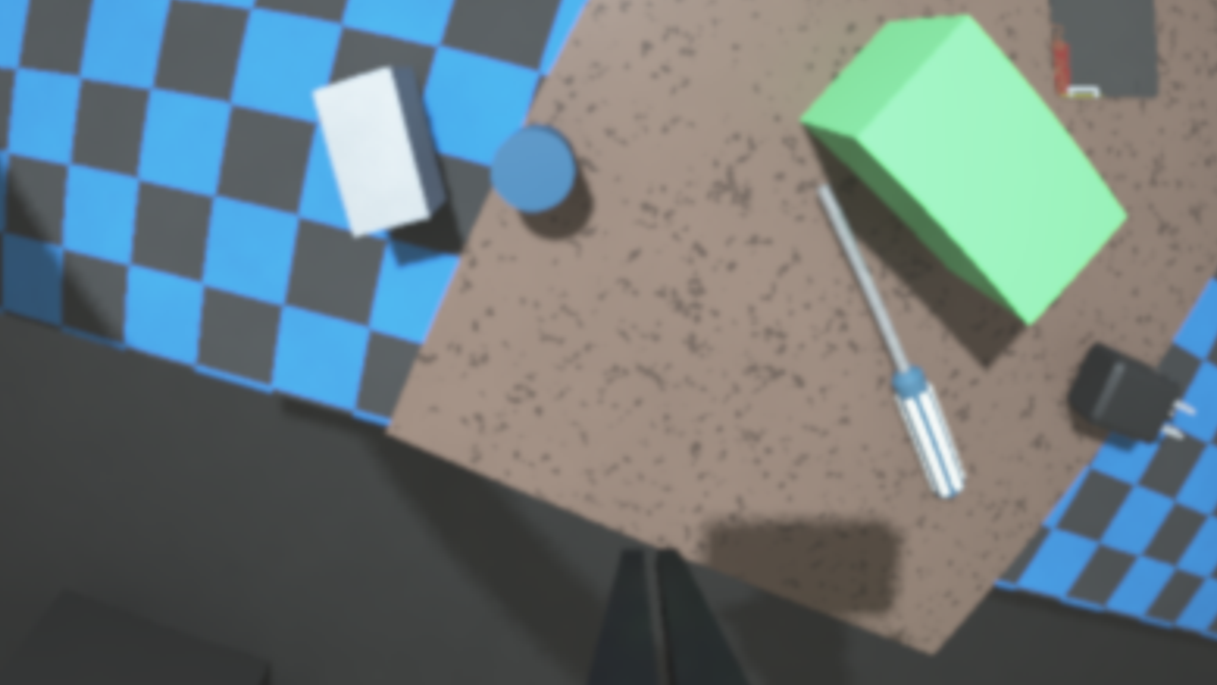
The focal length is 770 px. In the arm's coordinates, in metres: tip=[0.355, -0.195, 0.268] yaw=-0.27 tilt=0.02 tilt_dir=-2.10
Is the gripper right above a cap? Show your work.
Cap: at (533, 167)
Going straight down, the gripper lands at: (619, 272)
Error right in the image ≈ -0.027 m
Error up in the image ≈ 0.042 m
Image right, in the arm's axes = (cos(yaw), sin(yaw)) = (cos(-0.27), sin(-0.27)) = (0.964, -0.267)
Image up, in the arm's axes = (-sin(yaw), cos(yaw)) = (0.267, 0.964)
Move = error right × image right + error up × image up = -0.027 × (0.964, -0.267) + 0.042 × (0.267, 0.964) = (-0.015, 0.048) m
Goal = tip + move = (0.355, -0.195) + (-0.015, 0.048) = (0.340, -0.147) m
Length of the move = √((-0.015)² + 0.048²) = 0.050 m
Lined up (within 0.02 m)? 0.050 ≥ 0.02, so no
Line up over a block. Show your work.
Block: at (380, 148)
Going straight down, the gripper lands at: (619, 272)
Error right in the image ≈ -0.076 m
Error up in the image ≈ 0.052 m
Image right, in the arm's axes = (cos(yaw), sin(yaw)) = (cos(-0.27), sin(-0.27)) = (0.964, -0.267)
Image up, in the arm's axes = (-sin(yaw), cos(yaw)) = (0.267, 0.964)
Move = error right × image right + error up × image up = -0.076 × (0.964, -0.267) + 0.052 × (0.267, 0.964) = (-0.059, 0.070) m
Goal = tip + move = (0.355, -0.195) + (-0.059, 0.070) = (0.296, -0.125) m
Length of the move = √((-0.059)² + 0.070²) = 0.092 m
Lined up to begin with (within 0.02 m)? 0.092 ≥ 0.02, so no
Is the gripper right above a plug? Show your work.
Plug: at (1124, 395)
Going straight down, the gripper lands at: (619, 272)
Error right in the image ≈ 0.209 m
Error up in the image ≈ -0.036 m
Image right, in the arm's axes = (cos(yaw), sin(yaw)) = (cos(-0.27), sin(-0.27)) = (0.964, -0.267)
Image up, in the arm's axes = (-sin(yaw), cos(yaw)) = (0.267, 0.964)
Move = error right × image right + error up × image up = 0.209 × (0.964, -0.267) + (-0.036) × (0.267, 0.964) = (0.192, -0.091) m
Goal = tip + move = (0.355, -0.195) + (0.192, -0.091) = (0.547, -0.286) m
Length of the move = √(0.192² + (-0.091)²) = 0.212 m
Lined up (within 0.02 m)? 0.212 ≥ 0.02, so no
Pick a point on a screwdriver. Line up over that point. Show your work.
Screwdriver: at (905, 376)
Going straight down, the gripper lands at: (619, 272)
Error right in the image ≈ 0.111 m
Error up in the image ≈ -0.036 m
Image right, in the arm's axes = (cos(yaw), sin(yaw)) = (cos(-0.27), sin(-0.27)) = (0.964, -0.267)
Image up, in the arm's axes = (-sin(yaw), cos(yaw)) = (0.267, 0.964)
Move = error right × image right + error up × image up = 0.111 × (0.964, -0.267) + (-0.036) × (0.267, 0.964) = (0.097, -0.064) m
Goal = tip + move = (0.355, -0.195) + (0.097, -0.064) = (0.452, -0.259) m
Length of the move = √(0.097² + (-0.064)²) = 0.116 m
Lined up to begin with (within 0.02 m)? 0.116 ≥ 0.02, so no
